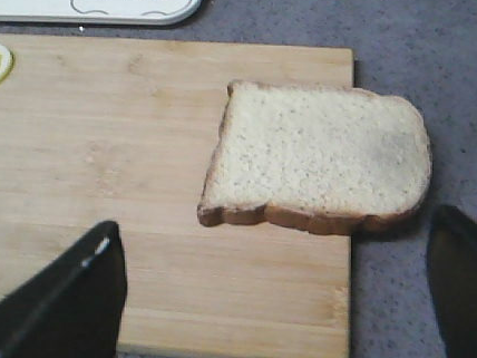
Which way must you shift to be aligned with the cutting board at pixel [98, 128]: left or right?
left

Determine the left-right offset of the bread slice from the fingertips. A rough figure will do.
right: 23 millimeters

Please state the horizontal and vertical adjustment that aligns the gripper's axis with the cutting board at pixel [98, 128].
left: 127 millimeters; down: 83 millimeters

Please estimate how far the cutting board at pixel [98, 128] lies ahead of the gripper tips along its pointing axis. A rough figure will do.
approx. 263 millimeters

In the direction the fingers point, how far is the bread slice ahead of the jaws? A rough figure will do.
approx. 213 millimeters

